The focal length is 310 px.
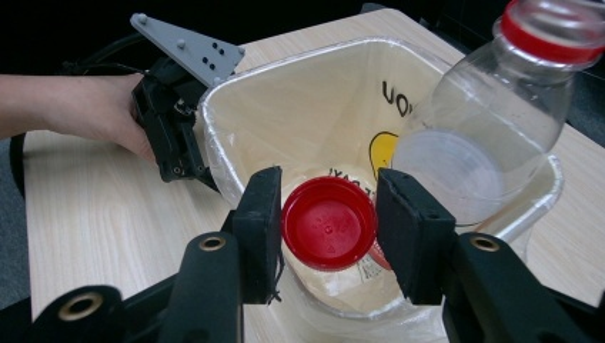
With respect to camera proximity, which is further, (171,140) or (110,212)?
(110,212)

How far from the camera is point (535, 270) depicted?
27.9 centimetres

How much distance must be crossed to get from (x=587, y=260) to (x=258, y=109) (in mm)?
329

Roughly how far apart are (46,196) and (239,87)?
24.8cm

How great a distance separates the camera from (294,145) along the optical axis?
0.883ft

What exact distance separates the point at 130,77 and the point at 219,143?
18.6 centimetres

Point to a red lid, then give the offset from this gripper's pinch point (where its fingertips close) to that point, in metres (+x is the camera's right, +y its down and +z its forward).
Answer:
[328,222], offset (-0.001, 0.009, -0.017)

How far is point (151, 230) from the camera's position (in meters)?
0.286

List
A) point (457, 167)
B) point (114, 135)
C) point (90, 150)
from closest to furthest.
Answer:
point (457, 167), point (114, 135), point (90, 150)

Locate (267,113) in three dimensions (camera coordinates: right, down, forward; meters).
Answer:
(-0.025, -0.042, 0.227)

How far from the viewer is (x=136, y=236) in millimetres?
282

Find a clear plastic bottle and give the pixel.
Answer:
[492,135]

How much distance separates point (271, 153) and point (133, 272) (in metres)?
0.155

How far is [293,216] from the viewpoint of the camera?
95 mm

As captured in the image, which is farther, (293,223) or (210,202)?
(210,202)

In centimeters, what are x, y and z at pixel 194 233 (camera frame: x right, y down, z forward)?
(-9.9, 5.8, 28.6)

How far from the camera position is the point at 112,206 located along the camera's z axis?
0.300 meters

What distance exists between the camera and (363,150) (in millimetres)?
309

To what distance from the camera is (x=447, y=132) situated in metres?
0.133
